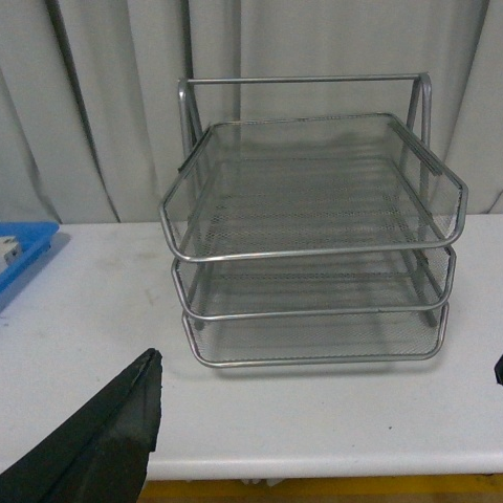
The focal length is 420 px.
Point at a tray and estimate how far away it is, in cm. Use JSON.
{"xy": [376, 189], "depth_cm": 69.0}
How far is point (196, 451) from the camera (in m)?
0.369
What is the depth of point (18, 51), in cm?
56.6
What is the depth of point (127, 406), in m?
0.080
